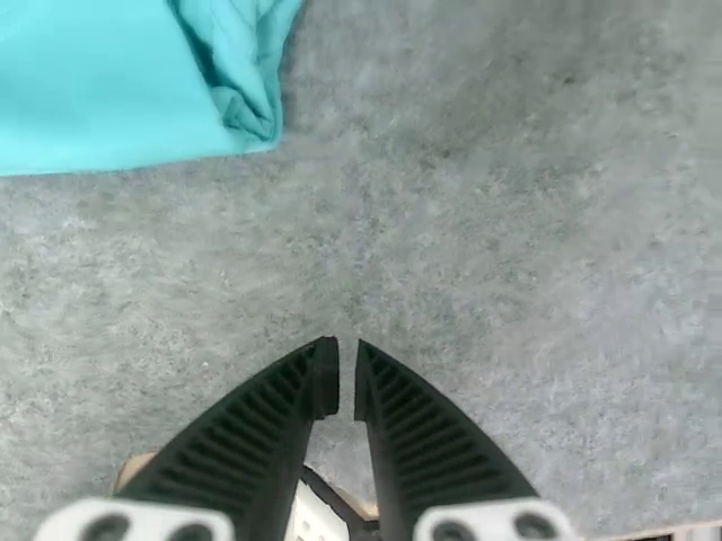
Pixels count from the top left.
Seen from the camera, which is farther off, the spot at pixel x=648, y=132 or the spot at pixel x=260, y=435?
spot at pixel x=648, y=132
Can you measure the spot at pixel x=279, y=254 to the spot at pixel x=346, y=227 in cm?
3
Compare the spot at pixel x=677, y=154 with the spot at pixel x=255, y=473: which one is closer to the camera?
spot at pixel x=255, y=473
Checking: how far is the spot at pixel x=493, y=513 from my camera right now in cm?
7
